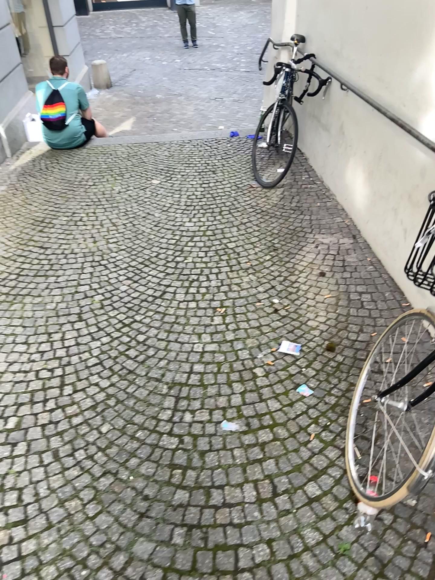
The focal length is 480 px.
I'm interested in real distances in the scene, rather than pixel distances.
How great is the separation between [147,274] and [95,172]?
1933 millimetres

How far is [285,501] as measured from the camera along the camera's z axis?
1694 millimetres

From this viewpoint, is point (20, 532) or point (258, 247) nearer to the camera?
point (20, 532)

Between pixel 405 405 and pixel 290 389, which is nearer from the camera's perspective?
pixel 405 405

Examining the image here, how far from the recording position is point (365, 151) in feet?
9.90

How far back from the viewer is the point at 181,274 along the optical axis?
2979 mm

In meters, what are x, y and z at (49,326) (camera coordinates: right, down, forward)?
(-0.89, 0.23, 2.57)

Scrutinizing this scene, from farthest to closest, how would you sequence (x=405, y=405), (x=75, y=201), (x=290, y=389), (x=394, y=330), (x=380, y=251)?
(x=75, y=201) → (x=380, y=251) → (x=394, y=330) → (x=290, y=389) → (x=405, y=405)

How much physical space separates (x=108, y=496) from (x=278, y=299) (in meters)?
1.39

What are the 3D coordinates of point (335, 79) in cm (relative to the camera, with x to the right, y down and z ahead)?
(86, -148, 349)

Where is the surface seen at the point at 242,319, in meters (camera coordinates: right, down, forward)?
(0.14, 0.19, 2.58)

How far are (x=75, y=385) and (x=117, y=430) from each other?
357 millimetres

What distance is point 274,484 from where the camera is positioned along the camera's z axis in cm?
175

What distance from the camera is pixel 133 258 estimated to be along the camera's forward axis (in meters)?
3.15

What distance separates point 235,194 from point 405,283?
5.95ft

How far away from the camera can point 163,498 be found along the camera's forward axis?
1728 millimetres

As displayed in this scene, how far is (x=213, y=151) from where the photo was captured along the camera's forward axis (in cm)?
480

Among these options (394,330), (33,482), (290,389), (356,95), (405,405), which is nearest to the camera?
(33,482)

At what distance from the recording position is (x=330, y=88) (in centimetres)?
360

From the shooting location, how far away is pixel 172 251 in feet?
10.6

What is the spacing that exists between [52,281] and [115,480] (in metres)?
1.50

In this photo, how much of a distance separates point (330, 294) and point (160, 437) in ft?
4.21

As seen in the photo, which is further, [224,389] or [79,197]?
[79,197]
